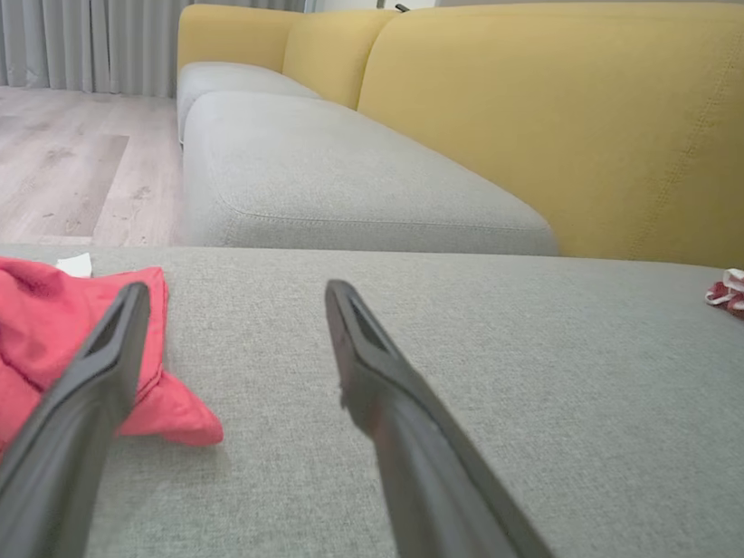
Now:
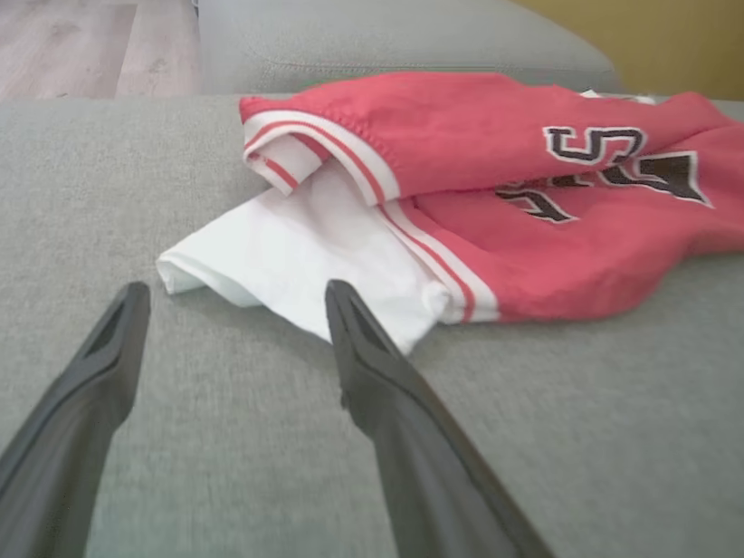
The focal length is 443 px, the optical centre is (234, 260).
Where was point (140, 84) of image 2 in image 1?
[124, 209]
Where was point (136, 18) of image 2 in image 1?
[126, 148]
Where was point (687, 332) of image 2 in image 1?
[604, 534]
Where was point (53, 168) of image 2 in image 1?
hidden
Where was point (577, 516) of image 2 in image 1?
out of view
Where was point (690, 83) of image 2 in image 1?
[618, 242]
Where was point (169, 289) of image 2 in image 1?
hidden
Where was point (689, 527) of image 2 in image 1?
out of view
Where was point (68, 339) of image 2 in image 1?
out of view
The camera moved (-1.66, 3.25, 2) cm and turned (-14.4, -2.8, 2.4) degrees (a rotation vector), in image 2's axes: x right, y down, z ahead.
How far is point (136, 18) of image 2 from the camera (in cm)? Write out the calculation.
In image 1: (126, 148)
Lens distortion: small
With the camera's turn undone = (126, 148) rotated by (14.4, 2.8, -2.4) degrees = (132, 26)
Disparity in y = 26 - 18 = 8 px, too small to triangulate
Depth by eye ≈ 184.3 cm
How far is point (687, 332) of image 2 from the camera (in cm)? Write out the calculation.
In image 1: (604, 534)
Lens distortion: too large to triangulate
Depth by eye ≈ 17.4 cm
